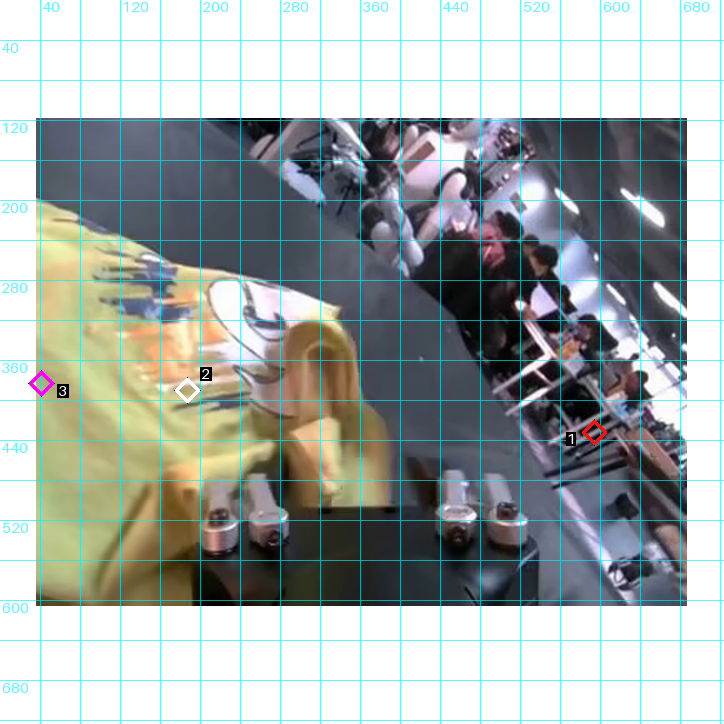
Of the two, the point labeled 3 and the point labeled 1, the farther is the point labeled 1.
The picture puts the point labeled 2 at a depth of 22.1 centimetres.
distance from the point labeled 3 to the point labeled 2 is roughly 6.5 centimetres
